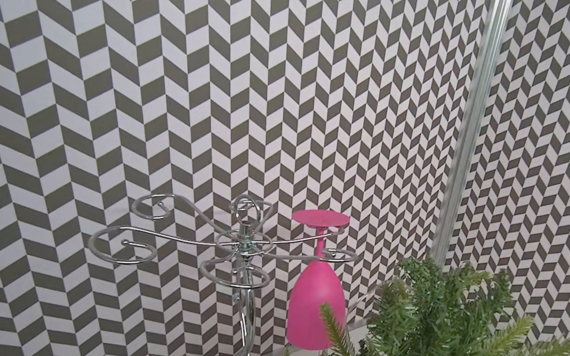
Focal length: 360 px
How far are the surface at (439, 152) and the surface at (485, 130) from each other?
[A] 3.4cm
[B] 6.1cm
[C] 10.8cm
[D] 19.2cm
[C]
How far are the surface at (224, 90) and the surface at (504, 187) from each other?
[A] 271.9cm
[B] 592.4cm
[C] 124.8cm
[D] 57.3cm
[D]
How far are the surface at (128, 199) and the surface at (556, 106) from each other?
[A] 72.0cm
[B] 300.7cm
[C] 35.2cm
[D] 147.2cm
[A]
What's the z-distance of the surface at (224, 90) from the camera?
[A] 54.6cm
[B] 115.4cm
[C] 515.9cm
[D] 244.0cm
[A]
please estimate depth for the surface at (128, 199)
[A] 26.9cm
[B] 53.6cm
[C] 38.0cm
[B]
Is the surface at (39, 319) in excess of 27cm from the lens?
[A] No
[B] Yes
[B]
